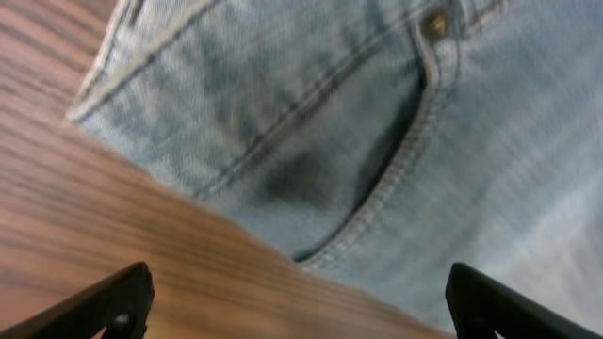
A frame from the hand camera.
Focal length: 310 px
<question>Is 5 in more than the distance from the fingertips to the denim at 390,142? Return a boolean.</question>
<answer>true</answer>
